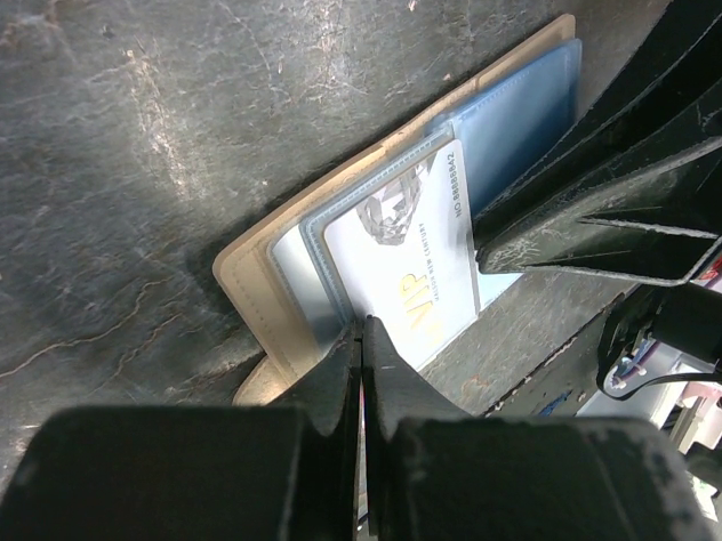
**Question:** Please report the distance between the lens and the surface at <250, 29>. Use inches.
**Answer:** around 3.8 inches

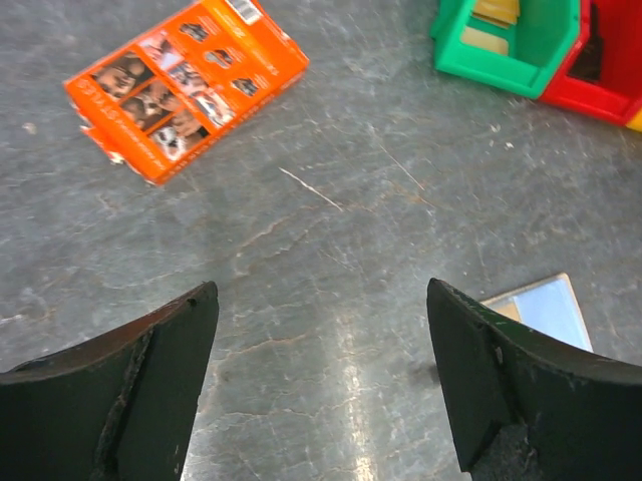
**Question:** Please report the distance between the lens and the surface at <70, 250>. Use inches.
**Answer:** around 11.9 inches

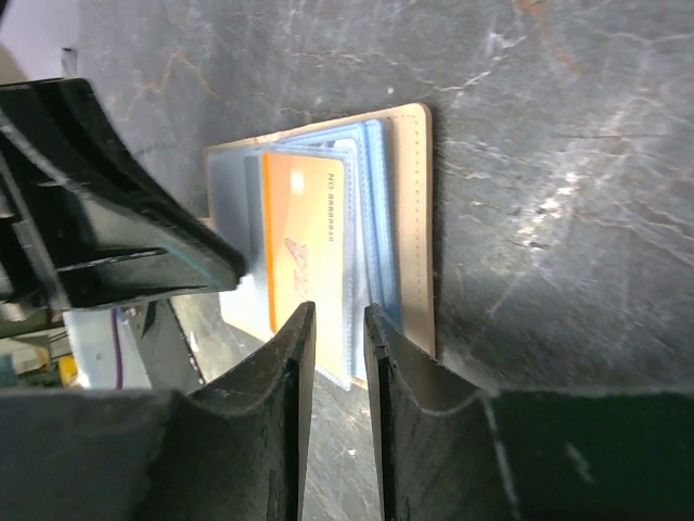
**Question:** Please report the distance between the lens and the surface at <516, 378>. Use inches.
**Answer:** around 4.8 inches

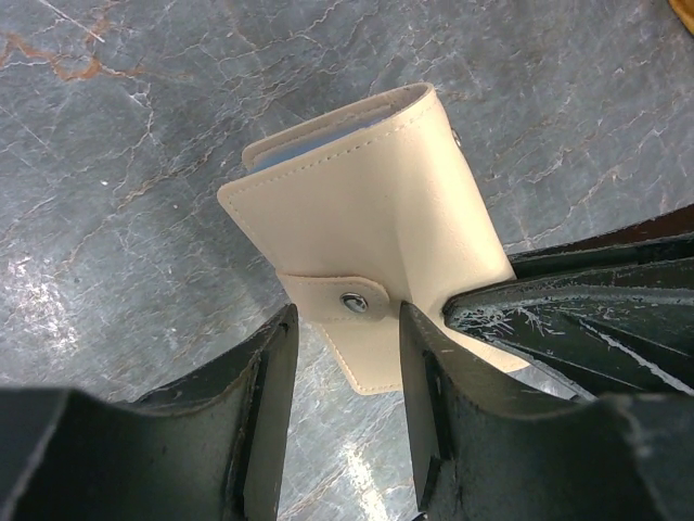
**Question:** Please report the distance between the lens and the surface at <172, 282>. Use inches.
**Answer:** around 7.6 inches

